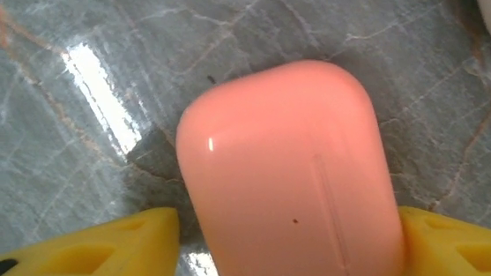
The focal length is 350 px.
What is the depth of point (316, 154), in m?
0.070
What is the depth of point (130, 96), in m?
0.088
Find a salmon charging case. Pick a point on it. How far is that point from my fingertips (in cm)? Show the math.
Where the fingertips would meet: at (285, 222), depth: about 9.3 cm
Salmon charging case: at (281, 152), depth: about 7.0 cm
Forward = object depth - fingertip depth = 7.0 - 9.3 = -2.3 cm
Right of the fingertips: about -0.1 cm
Down from the fingertips: about -2.3 cm
Distance = sqrt(forward^2 + right^2 + down^2) = sqrt((-2.3)^2 + (-0.1)^2 + (-2.3)^2) = 3.3 cm
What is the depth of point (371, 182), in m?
0.072
